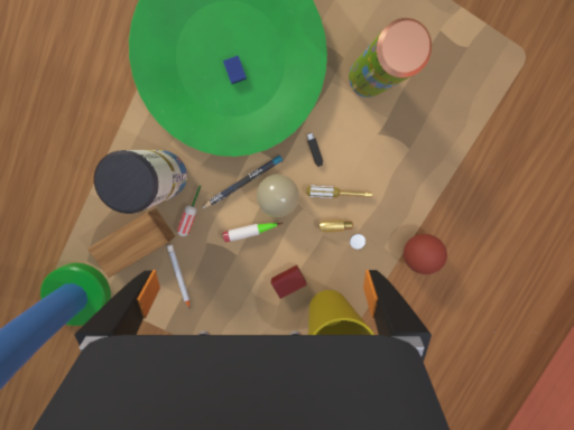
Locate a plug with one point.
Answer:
(335, 225)

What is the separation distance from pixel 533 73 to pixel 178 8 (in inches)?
18.61

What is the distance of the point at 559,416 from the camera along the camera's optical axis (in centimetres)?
49.3

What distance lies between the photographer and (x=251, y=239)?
0.483 meters

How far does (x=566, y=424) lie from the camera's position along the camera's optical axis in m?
0.480

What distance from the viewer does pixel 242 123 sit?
445 mm

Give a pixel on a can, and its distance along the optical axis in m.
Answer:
(138, 179), 0.342 m

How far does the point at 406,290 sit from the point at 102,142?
483mm

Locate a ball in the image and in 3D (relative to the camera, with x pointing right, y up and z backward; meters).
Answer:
(277, 195), at (-0.012, 0.024, -0.415)

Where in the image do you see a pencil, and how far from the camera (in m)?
(243, 180), 0.458 m

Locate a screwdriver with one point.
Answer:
(333, 192)

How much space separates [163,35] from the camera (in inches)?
16.52

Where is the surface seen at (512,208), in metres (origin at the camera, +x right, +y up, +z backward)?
(0.329, 0.009, -0.487)

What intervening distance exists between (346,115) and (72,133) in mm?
370

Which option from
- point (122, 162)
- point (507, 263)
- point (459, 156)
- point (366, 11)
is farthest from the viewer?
point (507, 263)

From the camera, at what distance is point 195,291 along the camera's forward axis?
495mm

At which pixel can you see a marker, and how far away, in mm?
(248, 231), 465 mm

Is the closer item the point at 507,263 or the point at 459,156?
the point at 459,156

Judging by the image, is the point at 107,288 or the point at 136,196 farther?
the point at 107,288

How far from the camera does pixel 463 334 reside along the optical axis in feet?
1.717

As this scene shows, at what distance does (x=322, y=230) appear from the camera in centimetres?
46.9

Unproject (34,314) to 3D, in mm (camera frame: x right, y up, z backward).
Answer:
(-288, -113, -381)

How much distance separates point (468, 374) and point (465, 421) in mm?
88
